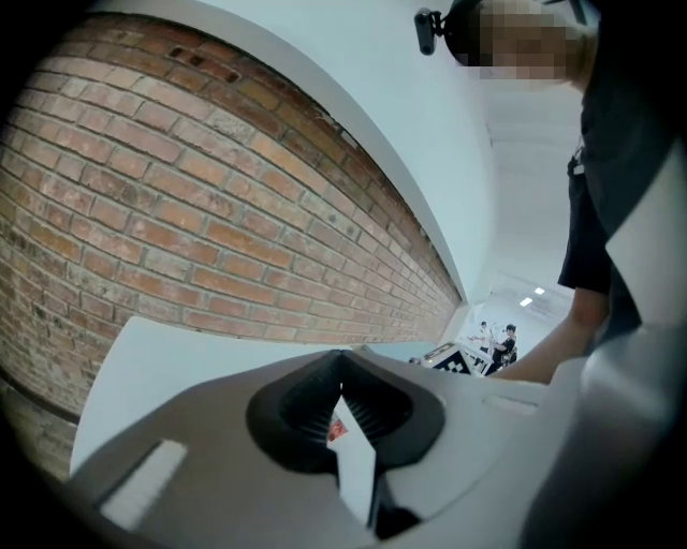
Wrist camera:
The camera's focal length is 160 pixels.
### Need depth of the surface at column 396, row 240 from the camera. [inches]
27.8

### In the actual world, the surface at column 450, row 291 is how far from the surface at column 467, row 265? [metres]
0.480

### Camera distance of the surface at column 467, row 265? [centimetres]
117.9

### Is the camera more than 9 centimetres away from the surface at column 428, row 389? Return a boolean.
false

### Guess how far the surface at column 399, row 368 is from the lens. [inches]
3.0

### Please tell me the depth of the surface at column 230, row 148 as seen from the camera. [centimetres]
26.7

